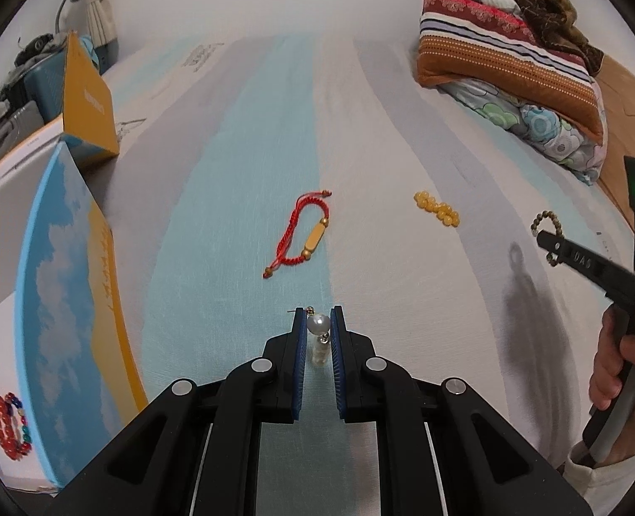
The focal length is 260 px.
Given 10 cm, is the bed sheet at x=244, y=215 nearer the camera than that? No.
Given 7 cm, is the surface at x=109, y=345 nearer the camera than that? No.
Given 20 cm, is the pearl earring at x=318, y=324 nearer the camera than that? Yes.
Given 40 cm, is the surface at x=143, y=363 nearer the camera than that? Yes.
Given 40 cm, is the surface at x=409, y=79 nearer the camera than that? No.
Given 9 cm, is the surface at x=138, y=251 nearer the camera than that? No.
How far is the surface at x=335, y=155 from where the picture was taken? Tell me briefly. Around 30.9 cm.
